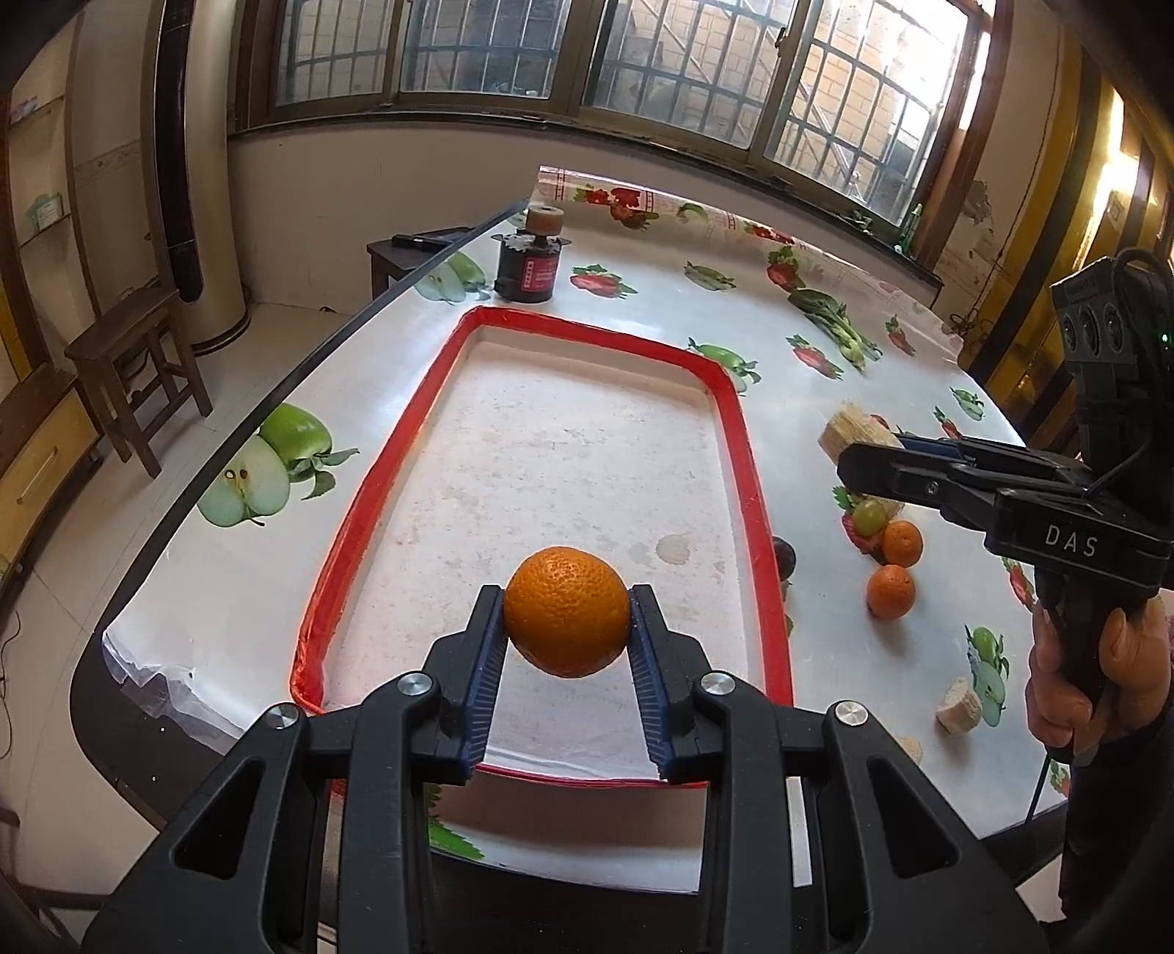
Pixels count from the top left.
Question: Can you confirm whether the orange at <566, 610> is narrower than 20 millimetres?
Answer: no

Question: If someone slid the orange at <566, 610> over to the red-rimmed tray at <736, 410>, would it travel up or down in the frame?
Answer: up

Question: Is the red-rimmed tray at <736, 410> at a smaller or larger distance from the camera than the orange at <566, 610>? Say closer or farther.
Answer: farther

